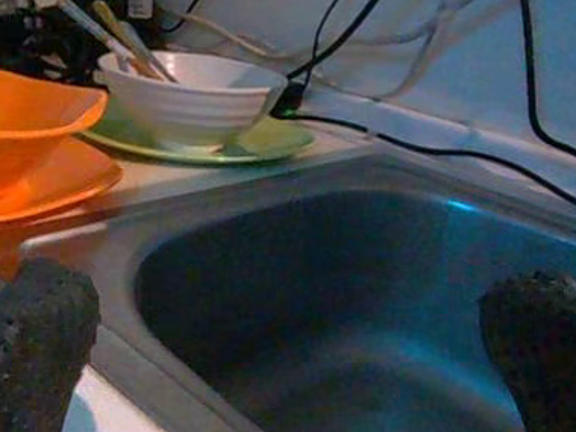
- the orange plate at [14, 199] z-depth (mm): 353
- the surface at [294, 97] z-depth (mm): 687
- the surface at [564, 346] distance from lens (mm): 82
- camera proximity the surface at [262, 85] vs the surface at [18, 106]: surface at [18, 106]
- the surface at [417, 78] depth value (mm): 616
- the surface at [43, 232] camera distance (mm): 333
